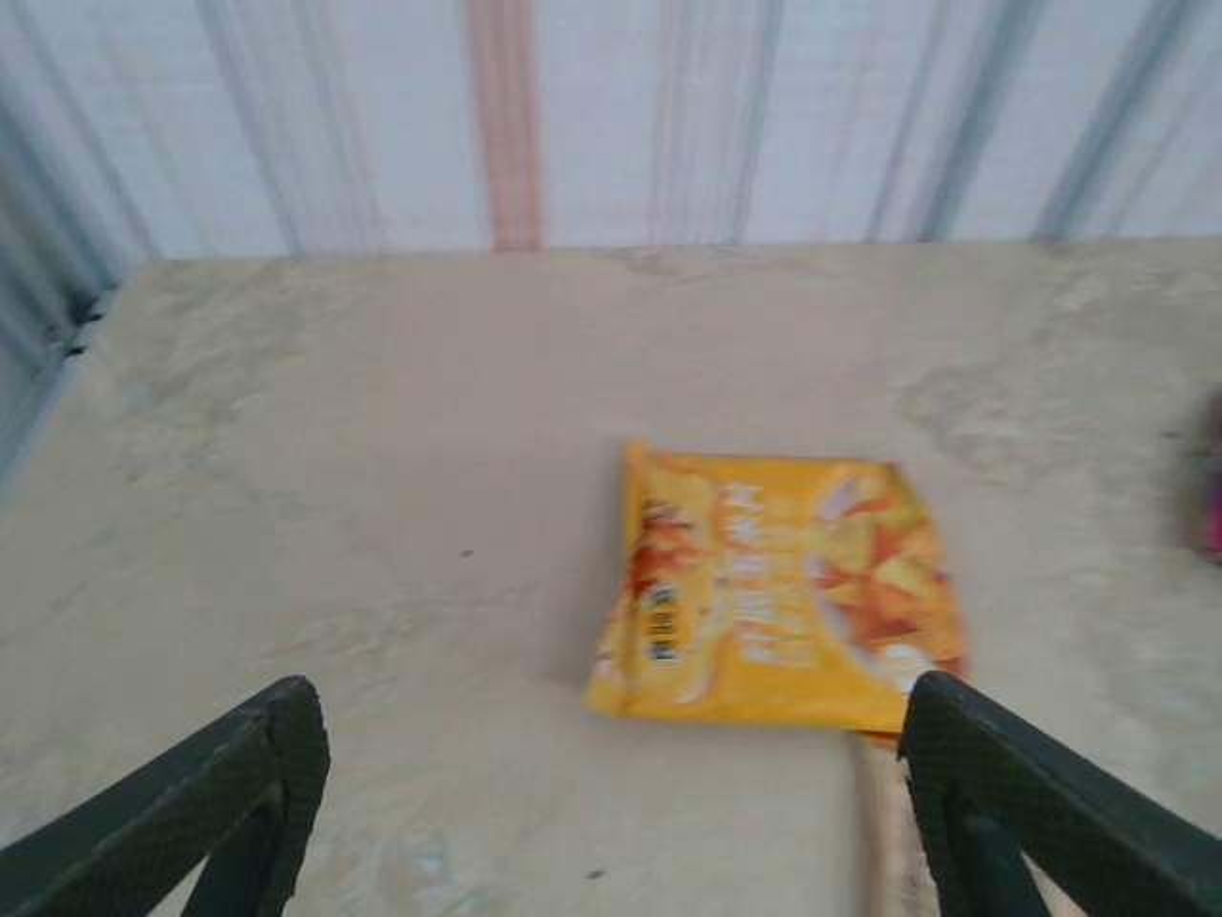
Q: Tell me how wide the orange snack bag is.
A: 137 millimetres.
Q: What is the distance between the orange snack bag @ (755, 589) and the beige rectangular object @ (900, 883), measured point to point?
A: 112 millimetres.
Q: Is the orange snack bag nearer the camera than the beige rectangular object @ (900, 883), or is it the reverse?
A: The beige rectangular object.
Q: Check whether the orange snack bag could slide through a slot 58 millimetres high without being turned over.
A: Yep.
